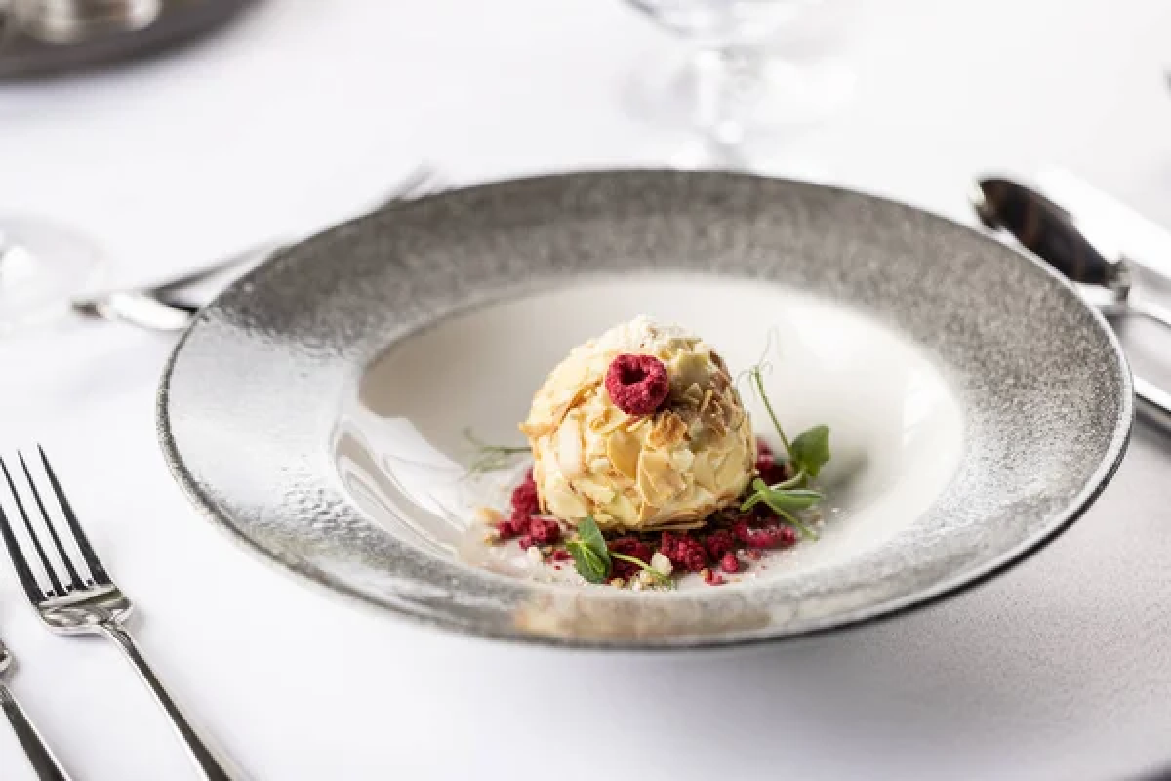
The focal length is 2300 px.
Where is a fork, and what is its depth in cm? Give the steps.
Position in the image: (184, 305)
Opposite edges: (79, 313), (445, 180)
Size in the image = √((445 − 79)² + (313 − 180)²) = 389 px
True size ≈ 13.0 cm
Distance from the camera = focal length × true size / size in the image = 2300 × 13.0 / 389 = 76.9 cm
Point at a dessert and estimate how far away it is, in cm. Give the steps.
Position in the image: (656, 465)
Opposite edges: (481, 446), (820, 493)
Size in the image = √((820 − 481)² + (493 − 446)²) = 342 px
True size ≈ 9.8 cm
Distance from the camera = focal length × true size / size in the image = 2300 × 9.8 / 342 = 65.9 cm
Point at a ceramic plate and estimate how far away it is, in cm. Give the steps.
Position in the image: (572, 266)
Opposite edges: (166, 399), (1127, 391)
Size in the image = √((1127 − 166)² + (399 − 391)²) = 961 px
True size ≈ 28.7 cm
Distance from the camera = focal length × true size / size in the image = 2300 × 28.7 / 961 = 68.7 cm
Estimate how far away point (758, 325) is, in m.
0.72
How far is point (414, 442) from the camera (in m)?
0.70
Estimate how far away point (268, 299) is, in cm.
69.9
